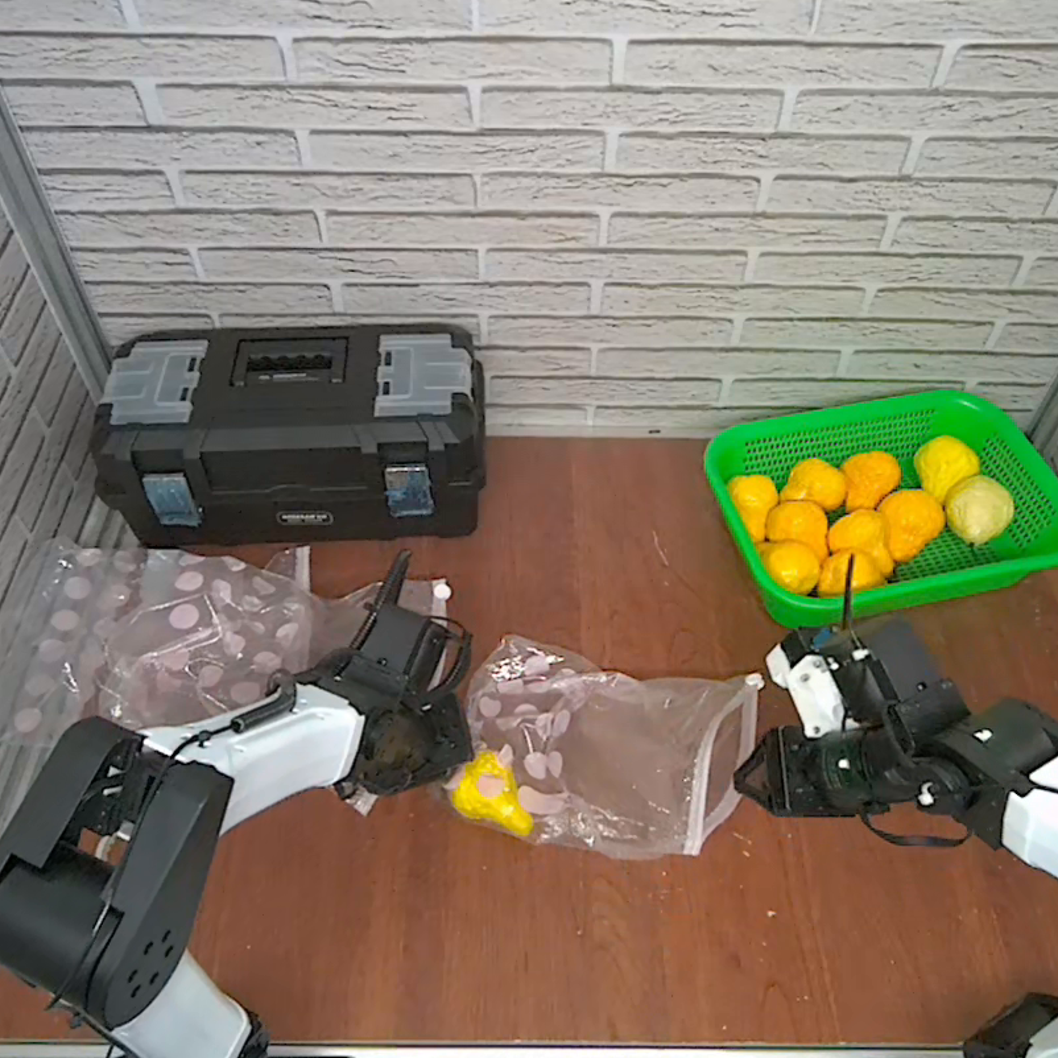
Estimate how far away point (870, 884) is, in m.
0.876
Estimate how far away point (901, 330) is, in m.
1.158
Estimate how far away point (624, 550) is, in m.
1.121
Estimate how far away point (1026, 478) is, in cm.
108.5
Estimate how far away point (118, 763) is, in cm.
51.1
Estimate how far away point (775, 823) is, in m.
0.909
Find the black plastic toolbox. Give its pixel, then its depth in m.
(298, 432), 0.992 m
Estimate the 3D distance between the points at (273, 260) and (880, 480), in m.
0.740
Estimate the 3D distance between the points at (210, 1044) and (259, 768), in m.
0.213
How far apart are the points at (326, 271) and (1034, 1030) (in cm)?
96.6
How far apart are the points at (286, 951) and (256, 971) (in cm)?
2.9
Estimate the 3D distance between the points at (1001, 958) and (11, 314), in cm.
114.0
